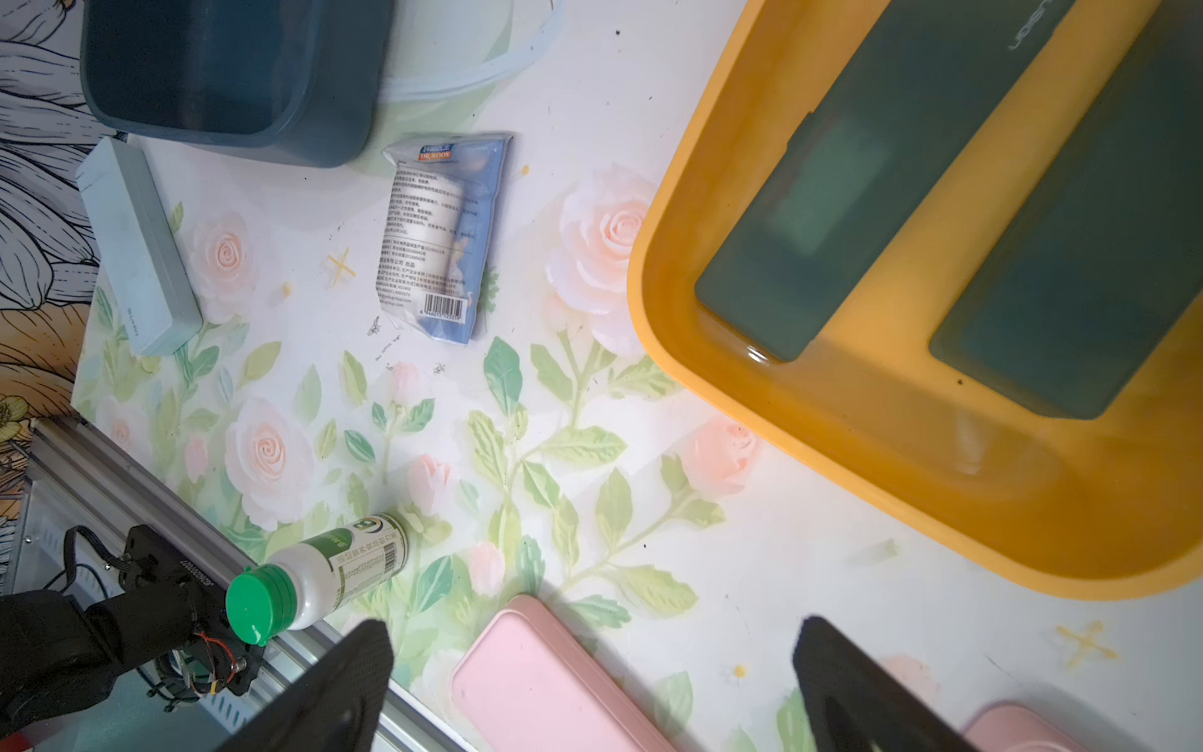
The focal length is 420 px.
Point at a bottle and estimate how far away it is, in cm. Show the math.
Location: (286, 593)
Opposite edges: (298, 542), (335, 609)
Size in the image = sqrt((335 - 298)^2 + (609 - 542)^2) = 77 px
Real size: about 4.7 cm
Depth = focal length * real size / size in the image = 420 * 4.7 / 77 = 25.6 cm
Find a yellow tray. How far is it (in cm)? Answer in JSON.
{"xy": [1067, 502], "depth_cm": 20.1}
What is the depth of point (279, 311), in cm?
37.6
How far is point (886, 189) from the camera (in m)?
0.212
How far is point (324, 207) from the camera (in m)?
0.357
